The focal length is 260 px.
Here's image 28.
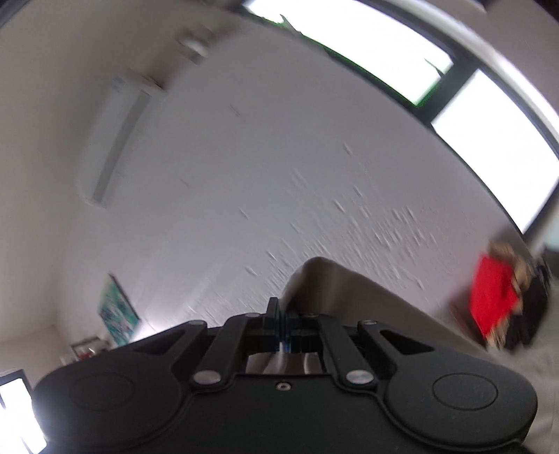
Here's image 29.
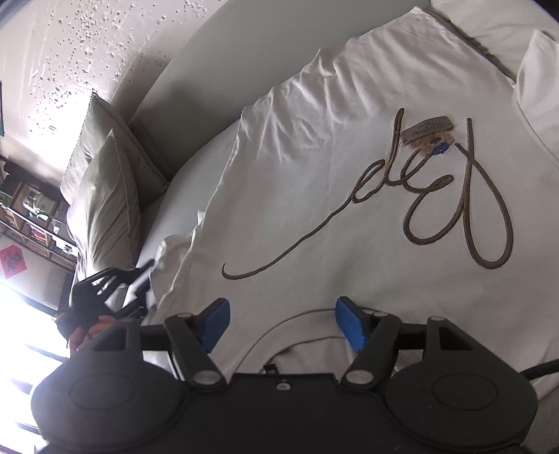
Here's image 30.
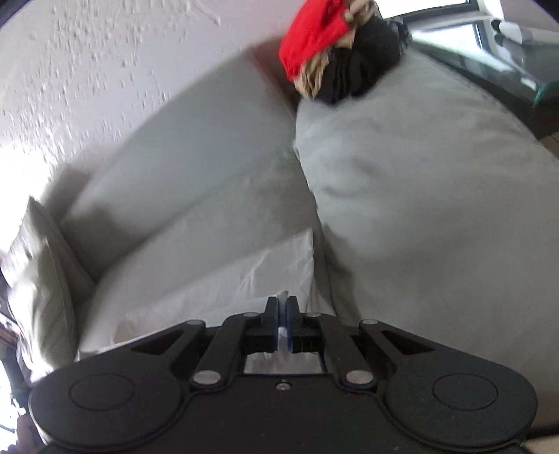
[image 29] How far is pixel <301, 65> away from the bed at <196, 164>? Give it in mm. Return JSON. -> {"value_mm": 334}
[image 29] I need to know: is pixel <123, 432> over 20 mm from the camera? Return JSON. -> {"value": true}
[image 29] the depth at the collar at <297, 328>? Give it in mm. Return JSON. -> {"value_mm": 155}
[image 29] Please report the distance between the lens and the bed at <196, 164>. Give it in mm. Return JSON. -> {"value_mm": 582}
